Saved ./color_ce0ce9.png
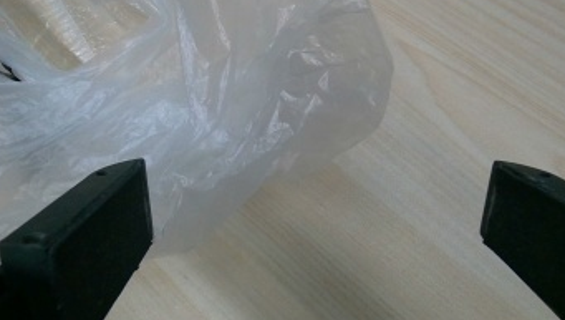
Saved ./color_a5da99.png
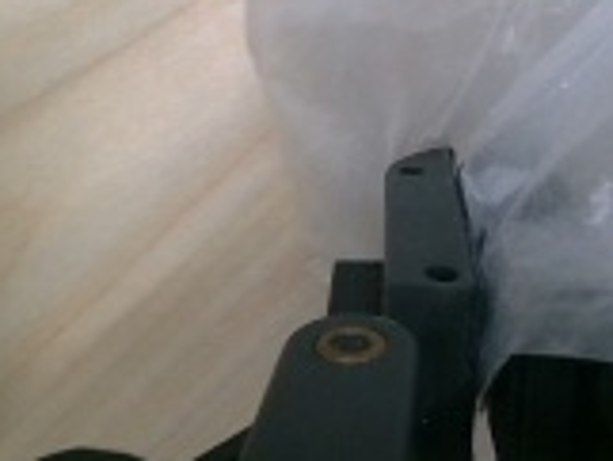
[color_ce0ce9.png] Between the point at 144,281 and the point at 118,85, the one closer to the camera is the point at 144,281.
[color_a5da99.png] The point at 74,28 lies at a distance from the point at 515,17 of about 6.7cm.
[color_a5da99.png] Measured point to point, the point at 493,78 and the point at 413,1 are 1.7cm apart.
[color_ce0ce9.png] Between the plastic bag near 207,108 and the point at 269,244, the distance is 6.8cm.
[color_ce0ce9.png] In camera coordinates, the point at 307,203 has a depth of 15.6cm.
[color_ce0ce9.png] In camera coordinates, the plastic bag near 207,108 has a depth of 16.8cm.
